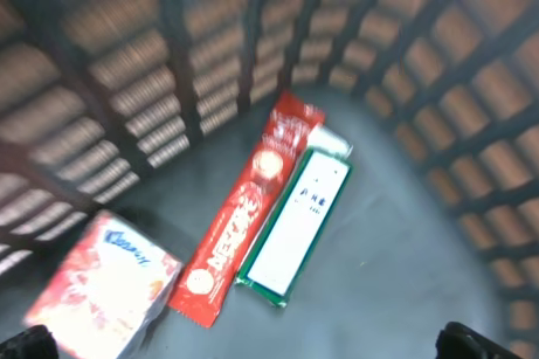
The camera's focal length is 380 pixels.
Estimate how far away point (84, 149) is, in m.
0.156
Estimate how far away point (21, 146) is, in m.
0.129
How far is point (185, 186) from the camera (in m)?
0.238
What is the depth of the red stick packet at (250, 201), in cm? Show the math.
Actual size ≈ 15.2 cm
Endpoints: (188, 316), (303, 103)
Apparent size = sqrt((303 - 188)^2 + (316 - 103)^2) = 242 px
Distance from the camera = focal length * actual size / apparent size = 380 * 15.2 / 242 = 23.9 cm
